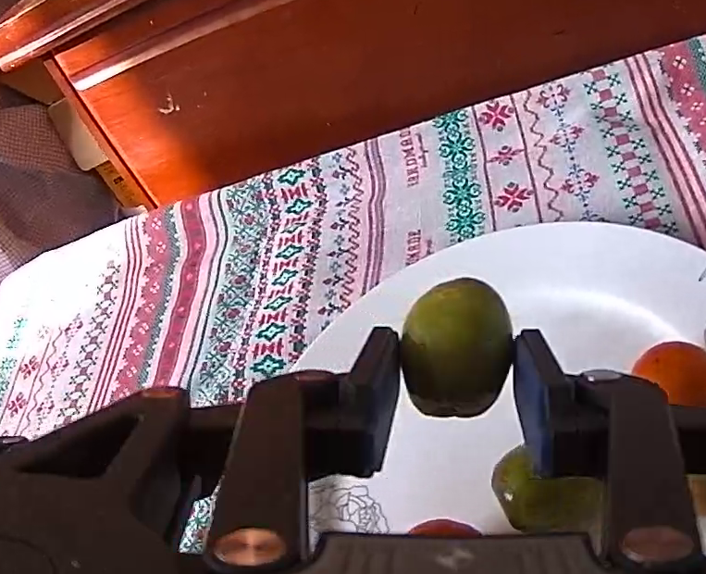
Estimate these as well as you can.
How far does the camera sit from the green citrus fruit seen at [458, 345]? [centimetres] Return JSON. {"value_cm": 13.7}
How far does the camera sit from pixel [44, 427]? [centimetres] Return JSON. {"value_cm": 35.5}
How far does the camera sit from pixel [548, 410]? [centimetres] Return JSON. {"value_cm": 9.8}
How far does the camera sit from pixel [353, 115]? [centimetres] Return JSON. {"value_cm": 37.2}
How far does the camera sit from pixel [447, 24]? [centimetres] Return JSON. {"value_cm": 32.3}
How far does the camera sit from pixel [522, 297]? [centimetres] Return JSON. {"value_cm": 26.3}
